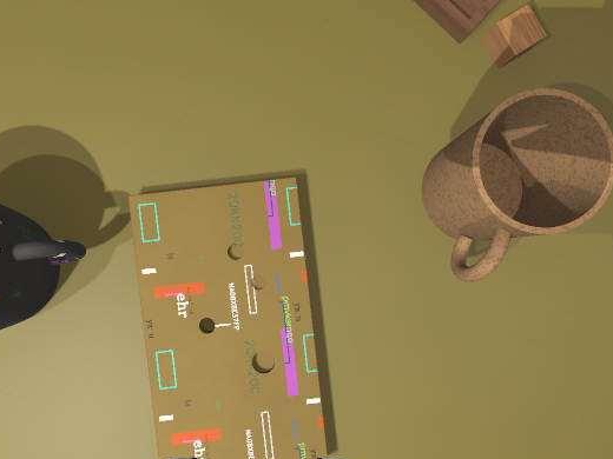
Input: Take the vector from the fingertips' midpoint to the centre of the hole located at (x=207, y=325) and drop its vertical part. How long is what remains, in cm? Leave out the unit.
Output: 4
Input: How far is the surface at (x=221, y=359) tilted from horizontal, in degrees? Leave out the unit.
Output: 0
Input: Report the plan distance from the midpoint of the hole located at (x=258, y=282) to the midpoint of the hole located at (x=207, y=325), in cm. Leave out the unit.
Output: 5
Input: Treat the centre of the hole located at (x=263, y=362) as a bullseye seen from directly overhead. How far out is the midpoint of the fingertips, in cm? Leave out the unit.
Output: 2
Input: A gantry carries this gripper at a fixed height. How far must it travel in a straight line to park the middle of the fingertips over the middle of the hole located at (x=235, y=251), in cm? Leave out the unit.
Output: 6
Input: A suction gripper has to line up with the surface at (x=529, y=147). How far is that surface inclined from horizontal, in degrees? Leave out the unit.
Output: 89
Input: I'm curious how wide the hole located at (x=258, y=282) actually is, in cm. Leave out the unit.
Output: 1
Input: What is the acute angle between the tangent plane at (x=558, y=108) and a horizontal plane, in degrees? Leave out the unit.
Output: 89
